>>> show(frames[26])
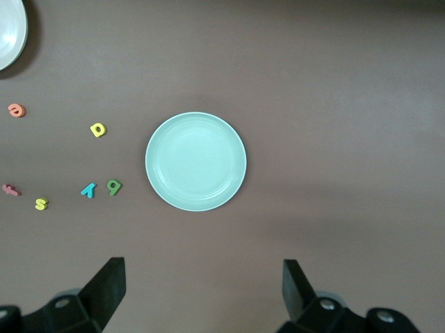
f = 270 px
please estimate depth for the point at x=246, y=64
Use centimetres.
52.1
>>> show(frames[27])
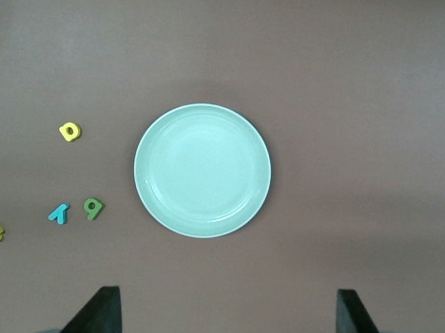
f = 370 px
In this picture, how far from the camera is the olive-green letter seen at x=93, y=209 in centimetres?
58.5
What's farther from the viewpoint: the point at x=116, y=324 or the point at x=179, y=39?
point at x=179, y=39
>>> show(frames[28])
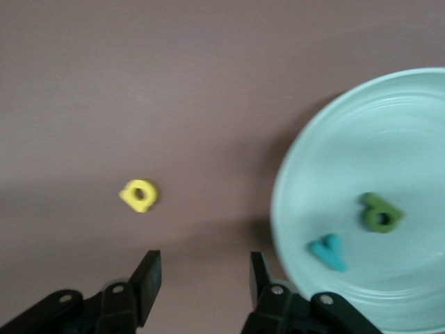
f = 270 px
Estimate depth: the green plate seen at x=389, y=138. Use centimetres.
20.2
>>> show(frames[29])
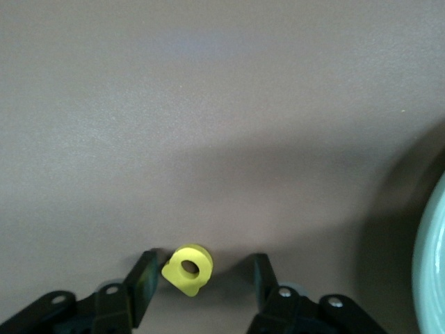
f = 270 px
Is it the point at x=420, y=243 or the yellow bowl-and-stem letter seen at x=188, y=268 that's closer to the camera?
point at x=420, y=243
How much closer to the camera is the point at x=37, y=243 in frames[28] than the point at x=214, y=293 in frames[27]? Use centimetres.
35.0
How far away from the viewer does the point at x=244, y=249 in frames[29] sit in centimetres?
15.3
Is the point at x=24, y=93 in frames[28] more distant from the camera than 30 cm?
no
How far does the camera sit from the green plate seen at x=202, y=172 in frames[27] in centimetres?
56.2
